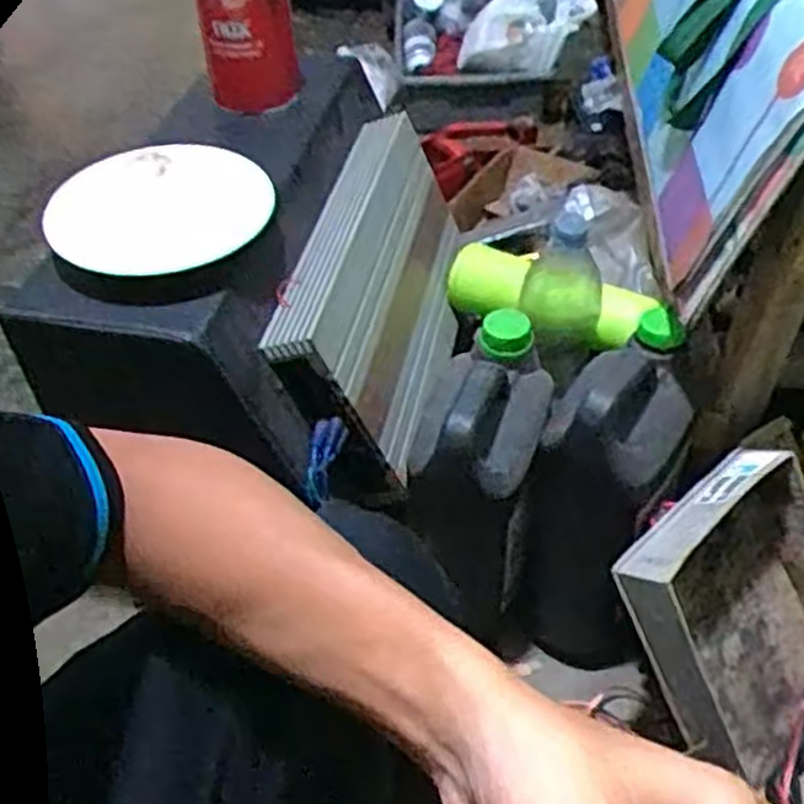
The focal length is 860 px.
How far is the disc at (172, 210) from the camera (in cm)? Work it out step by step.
Endpoints: (42, 228), (276, 192)
Actual size ≈ 22.4 cm
Apparent size = √((276 − 42)² + (228 − 192)²) = 237 px
Distance from the camera = focal length × actual size / apparent size = 860 × 22.4 / 237 = 81.3 cm
